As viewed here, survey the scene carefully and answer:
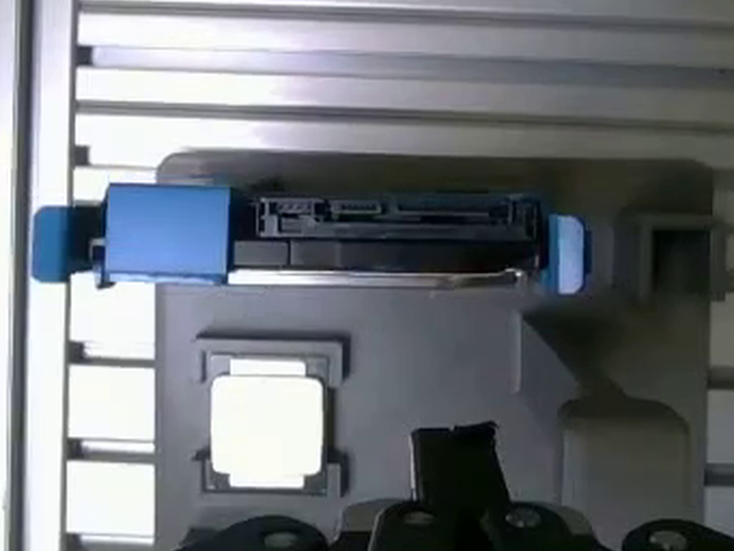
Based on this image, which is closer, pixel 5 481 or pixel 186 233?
pixel 186 233

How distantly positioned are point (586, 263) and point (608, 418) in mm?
46

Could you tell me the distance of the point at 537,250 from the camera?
0.599ft

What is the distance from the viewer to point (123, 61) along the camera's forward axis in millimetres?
335

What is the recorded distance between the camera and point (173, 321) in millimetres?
337

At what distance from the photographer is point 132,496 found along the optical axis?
0.355 metres

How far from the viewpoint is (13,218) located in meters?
0.342

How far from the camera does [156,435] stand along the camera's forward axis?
34.4cm

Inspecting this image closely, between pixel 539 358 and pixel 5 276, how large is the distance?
0.214 m

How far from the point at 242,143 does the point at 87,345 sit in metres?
0.105

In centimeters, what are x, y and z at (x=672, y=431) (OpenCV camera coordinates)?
(7.1, 3.6, 19.6)

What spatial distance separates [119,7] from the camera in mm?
332

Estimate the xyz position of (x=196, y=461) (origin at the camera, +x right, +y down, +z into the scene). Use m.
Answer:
(-0.066, 0.072, 0.337)

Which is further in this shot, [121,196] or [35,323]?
[35,323]

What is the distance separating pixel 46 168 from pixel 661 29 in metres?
0.252

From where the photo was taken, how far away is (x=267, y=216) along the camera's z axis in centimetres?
18.3

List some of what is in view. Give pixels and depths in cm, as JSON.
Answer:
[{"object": "disk", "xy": [386, 235], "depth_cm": 18.4}]

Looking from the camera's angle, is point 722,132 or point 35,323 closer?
point 722,132
